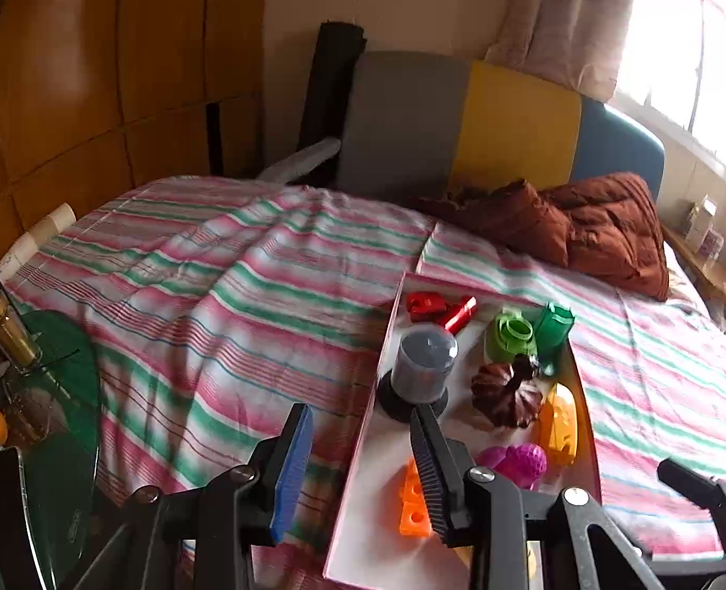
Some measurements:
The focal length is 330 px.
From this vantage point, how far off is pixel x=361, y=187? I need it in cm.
108.1 cm
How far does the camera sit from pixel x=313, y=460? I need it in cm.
21.1 cm
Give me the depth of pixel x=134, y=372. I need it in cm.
24.3 cm
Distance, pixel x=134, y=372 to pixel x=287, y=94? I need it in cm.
138.1 cm
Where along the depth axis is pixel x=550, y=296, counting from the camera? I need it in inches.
15.5 in
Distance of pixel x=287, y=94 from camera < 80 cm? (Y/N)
N
